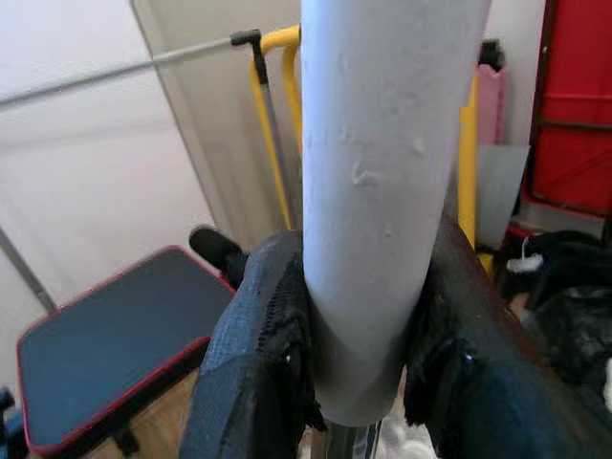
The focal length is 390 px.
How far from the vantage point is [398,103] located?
6.2 centimetres

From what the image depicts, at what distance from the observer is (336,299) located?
0.214 feet

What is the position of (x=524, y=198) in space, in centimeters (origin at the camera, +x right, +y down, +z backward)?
(59.1, -6.7, -102.8)

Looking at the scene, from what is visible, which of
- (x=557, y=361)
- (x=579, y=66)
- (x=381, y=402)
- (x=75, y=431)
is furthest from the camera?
(x=579, y=66)

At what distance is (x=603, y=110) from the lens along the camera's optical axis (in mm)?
824

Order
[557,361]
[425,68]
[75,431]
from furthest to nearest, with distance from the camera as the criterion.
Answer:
[557,361], [75,431], [425,68]

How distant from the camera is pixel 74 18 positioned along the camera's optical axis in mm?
828

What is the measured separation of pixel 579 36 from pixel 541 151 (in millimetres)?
255

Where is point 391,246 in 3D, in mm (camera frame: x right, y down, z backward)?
(14, 4, -60)

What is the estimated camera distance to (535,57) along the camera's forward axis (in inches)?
36.28

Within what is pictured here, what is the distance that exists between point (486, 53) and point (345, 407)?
1110mm

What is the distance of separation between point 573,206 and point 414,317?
3.537ft

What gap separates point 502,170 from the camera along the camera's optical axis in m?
0.90

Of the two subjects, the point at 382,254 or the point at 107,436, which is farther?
the point at 107,436

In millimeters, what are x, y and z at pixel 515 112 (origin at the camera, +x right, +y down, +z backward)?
(559, -292, -1011)

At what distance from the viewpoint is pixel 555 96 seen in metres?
0.88

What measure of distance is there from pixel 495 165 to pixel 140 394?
862 mm

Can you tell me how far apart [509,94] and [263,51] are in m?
0.64

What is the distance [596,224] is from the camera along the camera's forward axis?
3.063ft

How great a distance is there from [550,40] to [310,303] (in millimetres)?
1037

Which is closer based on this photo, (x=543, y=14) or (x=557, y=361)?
(x=557, y=361)

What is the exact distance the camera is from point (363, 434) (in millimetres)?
90
